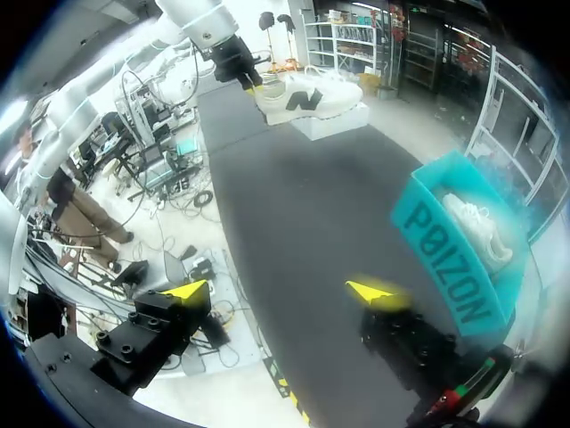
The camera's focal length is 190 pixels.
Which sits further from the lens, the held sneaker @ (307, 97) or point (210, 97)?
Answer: Point (210, 97)
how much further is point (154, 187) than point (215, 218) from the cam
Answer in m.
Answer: 0.27 m
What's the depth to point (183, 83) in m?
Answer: 2.95 m
